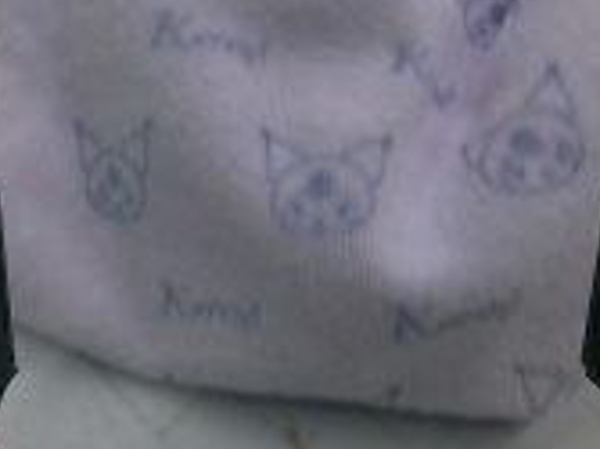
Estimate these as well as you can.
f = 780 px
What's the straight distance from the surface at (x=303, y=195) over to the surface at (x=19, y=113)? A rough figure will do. approximately 7 centimeters
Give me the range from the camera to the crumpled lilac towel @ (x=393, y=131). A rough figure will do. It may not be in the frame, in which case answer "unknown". approximately 17 centimeters
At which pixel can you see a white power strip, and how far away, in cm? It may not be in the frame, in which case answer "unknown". unknown
